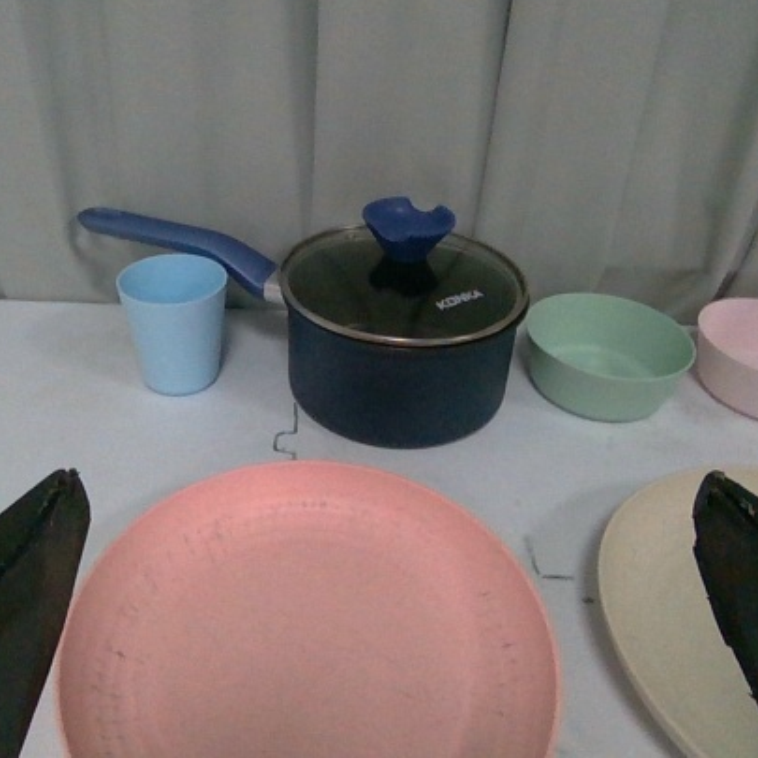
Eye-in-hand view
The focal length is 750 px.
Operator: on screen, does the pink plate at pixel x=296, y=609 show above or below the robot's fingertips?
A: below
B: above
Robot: A: below
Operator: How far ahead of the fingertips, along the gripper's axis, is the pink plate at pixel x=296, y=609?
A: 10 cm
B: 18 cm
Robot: B: 18 cm
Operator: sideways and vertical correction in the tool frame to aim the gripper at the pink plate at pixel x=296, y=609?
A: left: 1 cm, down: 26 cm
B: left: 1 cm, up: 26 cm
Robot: A: left: 1 cm, down: 26 cm
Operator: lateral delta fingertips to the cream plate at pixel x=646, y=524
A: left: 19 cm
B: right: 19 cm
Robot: B: right: 19 cm
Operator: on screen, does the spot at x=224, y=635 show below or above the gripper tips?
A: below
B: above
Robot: A: below
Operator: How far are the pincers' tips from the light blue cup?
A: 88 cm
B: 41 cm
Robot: B: 41 cm
